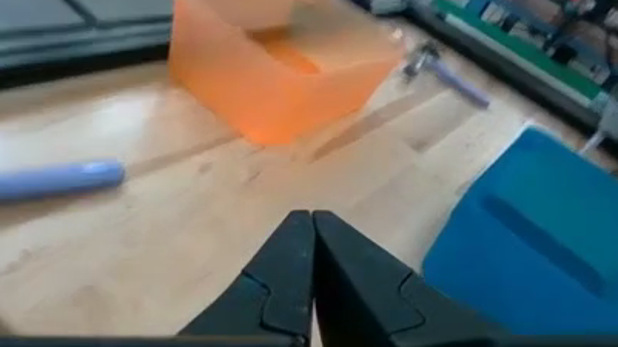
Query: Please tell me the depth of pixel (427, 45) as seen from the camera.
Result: approx. 69.2 cm
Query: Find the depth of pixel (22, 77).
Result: approx. 29.5 cm
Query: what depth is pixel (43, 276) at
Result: approx. 21.5 cm
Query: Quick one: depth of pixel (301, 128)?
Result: approx. 37.5 cm
